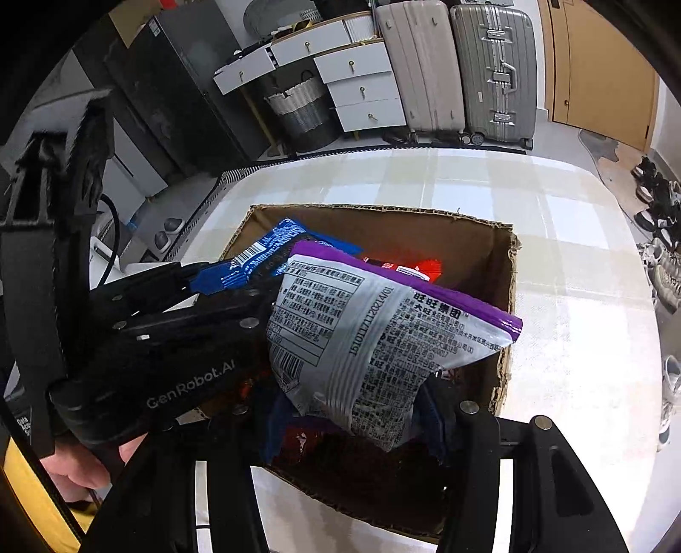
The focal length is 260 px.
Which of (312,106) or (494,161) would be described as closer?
(494,161)

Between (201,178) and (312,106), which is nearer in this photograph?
(312,106)

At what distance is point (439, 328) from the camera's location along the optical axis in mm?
87

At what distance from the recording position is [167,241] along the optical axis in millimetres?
1575

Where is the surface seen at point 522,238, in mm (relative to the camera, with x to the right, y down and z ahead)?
(188, -64, 245)

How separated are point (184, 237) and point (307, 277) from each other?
76.00 inches

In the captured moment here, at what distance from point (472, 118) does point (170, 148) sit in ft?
8.473

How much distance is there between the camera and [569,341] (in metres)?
0.177

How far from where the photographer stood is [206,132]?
1506mm

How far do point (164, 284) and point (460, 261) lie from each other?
0.184 meters

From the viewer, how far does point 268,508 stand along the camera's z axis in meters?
0.177

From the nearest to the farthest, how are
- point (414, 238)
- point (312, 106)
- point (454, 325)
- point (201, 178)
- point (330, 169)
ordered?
1. point (454, 325)
2. point (414, 238)
3. point (330, 169)
4. point (312, 106)
5. point (201, 178)

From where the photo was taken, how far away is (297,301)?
0.097m

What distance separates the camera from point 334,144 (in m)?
1.561

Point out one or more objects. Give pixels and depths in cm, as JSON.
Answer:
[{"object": "brown cardboard box", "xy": [508, 272], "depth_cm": 11.9}]

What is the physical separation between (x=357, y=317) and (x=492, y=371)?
67mm

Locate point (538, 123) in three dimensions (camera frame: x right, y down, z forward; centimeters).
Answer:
(130.2, -121.8, 119.9)

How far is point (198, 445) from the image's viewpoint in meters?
0.063
